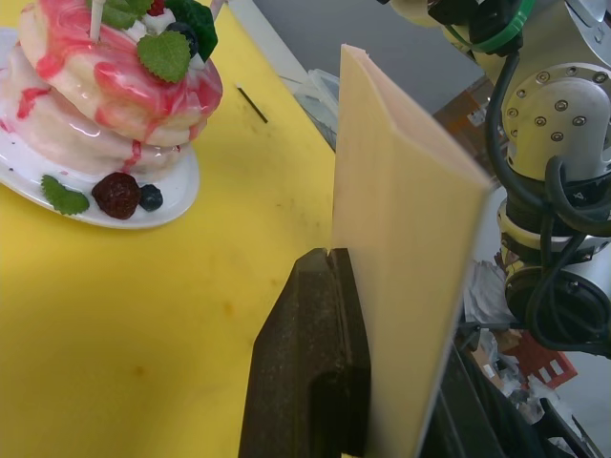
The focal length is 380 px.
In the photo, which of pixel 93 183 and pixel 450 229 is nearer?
pixel 450 229

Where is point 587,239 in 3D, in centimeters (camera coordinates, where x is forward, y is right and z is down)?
(23.9, 17.9, 0.6)

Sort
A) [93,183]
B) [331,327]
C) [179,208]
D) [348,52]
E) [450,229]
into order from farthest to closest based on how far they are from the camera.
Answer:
1. [179,208]
2. [93,183]
3. [348,52]
4. [331,327]
5. [450,229]

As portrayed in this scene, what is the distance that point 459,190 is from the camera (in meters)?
0.038

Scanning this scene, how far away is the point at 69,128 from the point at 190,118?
0.048 meters

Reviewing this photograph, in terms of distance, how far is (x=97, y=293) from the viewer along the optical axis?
0.494ft

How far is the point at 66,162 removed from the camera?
15.6 centimetres

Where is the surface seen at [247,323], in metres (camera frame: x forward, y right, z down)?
(0.202, -0.032, 0.050)

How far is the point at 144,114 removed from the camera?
15.4 centimetres

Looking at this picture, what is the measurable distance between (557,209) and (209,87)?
0.189 m

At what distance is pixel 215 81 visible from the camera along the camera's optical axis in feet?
0.615

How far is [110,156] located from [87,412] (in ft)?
0.329

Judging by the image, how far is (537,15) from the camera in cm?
17.5

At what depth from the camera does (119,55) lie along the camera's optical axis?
140mm

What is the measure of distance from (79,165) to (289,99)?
0.350 metres

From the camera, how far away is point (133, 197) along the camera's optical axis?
16.6cm

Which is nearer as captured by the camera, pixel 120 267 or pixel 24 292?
pixel 24 292

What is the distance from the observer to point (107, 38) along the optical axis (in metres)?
0.139

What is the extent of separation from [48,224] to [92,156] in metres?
0.033

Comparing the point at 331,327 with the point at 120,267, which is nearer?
the point at 331,327

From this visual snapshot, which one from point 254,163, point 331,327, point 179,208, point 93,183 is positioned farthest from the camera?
point 254,163

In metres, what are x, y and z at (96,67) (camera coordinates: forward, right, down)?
(0.136, -0.077, -0.060)

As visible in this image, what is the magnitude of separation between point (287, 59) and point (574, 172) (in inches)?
21.49
